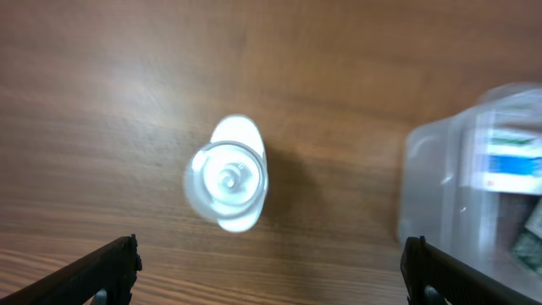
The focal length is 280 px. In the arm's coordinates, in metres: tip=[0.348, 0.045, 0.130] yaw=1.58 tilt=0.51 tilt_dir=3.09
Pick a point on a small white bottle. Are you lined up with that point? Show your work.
Small white bottle: at (226, 180)
Going straight down, the gripper lands at: (265, 201)
Gap right in the image ≈ -0.015 m
Gap up in the image ≈ 0.024 m
Image right, in the arm's axes = (cos(yaw), sin(yaw)) = (cos(1.58), sin(1.58)) = (-0.009, 1.000)
Image up, in the arm's axes = (-sin(yaw), cos(yaw)) = (-1.000, -0.009)
Move = gap right × image right + gap up × image up = -0.015 × (-0.009, 1.000) + 0.024 × (-1.000, -0.009) = (-0.024, -0.015) m
Goal = tip + move = (0.348, 0.045) + (-0.024, -0.015) = (0.324, 0.030) m
Length of the move = √((-0.024)² + (-0.015)²) = 0.028 m
Lined up (within 0.02 m)? 0.028 ≥ 0.02, so no
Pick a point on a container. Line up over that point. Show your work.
Container: at (466, 215)
Going straight down, the gripper lands at: (265, 201)
Gap right in the image ≈ 0.179 m
Gap up in the image ≈ -0.013 m
Image right, in the arm's axes = (cos(yaw), sin(yaw)) = (cos(1.58), sin(1.58)) = (-0.009, 1.000)
Image up, in the arm's axes = (-sin(yaw), cos(yaw)) = (-1.000, -0.009)
Move = gap right × image right + gap up × image up = 0.179 × (-0.009, 1.000) + (-0.013) × (-1.000, -0.009) = (0.011, 0.179) m
Goal = tip + move = (0.348, 0.045) + (0.011, 0.179) = (0.359, 0.224) m
Length of the move = √(0.011² + 0.179²) = 0.179 m
Lined up to begin with (within 0.02 m)? 0.179 ≥ 0.02, so no
